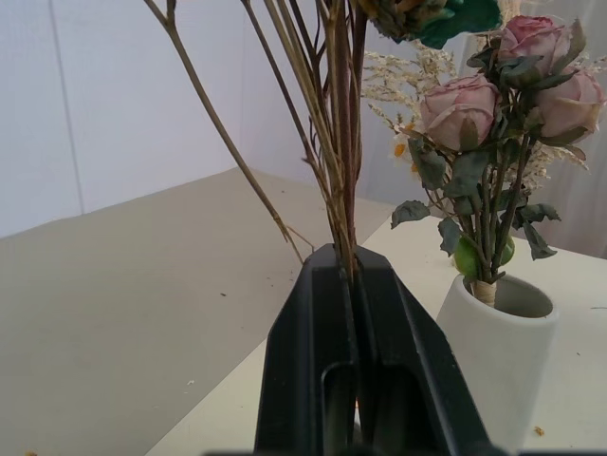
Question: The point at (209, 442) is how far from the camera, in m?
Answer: Around 0.260 meters

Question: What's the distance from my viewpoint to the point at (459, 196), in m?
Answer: Around 0.221 meters

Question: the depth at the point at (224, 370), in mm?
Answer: Around 321 millimeters

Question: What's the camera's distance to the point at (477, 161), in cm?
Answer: Around 21.1 centimeters

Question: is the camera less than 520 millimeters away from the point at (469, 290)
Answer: Yes

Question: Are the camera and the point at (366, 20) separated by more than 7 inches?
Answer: No

